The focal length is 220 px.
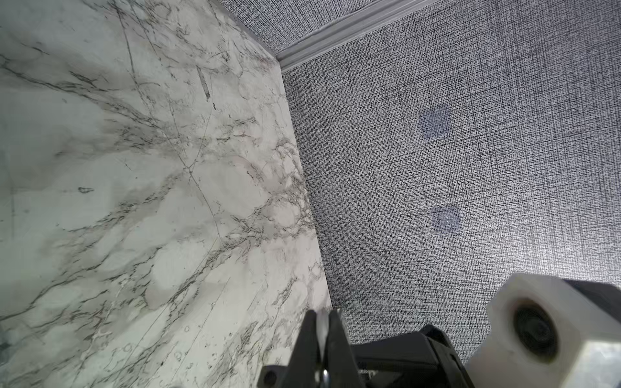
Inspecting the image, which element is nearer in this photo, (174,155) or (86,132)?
(86,132)

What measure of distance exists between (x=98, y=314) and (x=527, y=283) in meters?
0.281

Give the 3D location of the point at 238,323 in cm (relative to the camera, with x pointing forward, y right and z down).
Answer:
(29.5, -11.1, 15.8)

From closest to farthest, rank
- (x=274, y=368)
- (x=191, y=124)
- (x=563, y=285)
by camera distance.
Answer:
(x=274, y=368)
(x=563, y=285)
(x=191, y=124)

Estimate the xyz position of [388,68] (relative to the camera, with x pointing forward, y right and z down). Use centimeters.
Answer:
(55.8, 17.8, -31.5)

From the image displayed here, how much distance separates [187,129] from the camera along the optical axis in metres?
0.275

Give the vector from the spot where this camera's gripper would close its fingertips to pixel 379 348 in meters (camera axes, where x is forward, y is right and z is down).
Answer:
(0.028, 0.034, 0.028)

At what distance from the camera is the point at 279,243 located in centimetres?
42.4

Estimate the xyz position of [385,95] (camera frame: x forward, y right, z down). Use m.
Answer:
(0.569, 0.172, -0.253)

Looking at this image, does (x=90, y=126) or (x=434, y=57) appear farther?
(x=434, y=57)

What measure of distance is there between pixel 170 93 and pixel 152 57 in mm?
38

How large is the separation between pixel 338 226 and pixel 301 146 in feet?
0.828

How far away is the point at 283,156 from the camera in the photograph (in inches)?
19.95

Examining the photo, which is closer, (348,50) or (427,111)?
(427,111)

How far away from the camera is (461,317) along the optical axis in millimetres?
583

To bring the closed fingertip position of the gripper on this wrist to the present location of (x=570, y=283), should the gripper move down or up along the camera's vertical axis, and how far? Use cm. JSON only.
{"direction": "up", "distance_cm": 1.9}

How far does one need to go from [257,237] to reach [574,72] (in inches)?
28.09

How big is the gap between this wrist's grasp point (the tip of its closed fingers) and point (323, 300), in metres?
0.517

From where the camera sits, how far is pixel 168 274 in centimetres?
22.2

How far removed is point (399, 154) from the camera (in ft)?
1.892

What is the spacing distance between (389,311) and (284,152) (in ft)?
1.710

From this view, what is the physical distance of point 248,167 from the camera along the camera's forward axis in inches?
14.91

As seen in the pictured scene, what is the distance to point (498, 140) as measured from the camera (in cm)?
50.7

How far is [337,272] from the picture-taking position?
2.217 feet

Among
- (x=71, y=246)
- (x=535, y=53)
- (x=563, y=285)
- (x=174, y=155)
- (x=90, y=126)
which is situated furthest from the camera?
(x=535, y=53)

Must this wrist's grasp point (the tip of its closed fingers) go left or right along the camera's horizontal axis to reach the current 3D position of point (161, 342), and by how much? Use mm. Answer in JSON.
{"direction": "left", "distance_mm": 150}

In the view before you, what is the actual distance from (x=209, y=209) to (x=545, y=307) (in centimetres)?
30.9
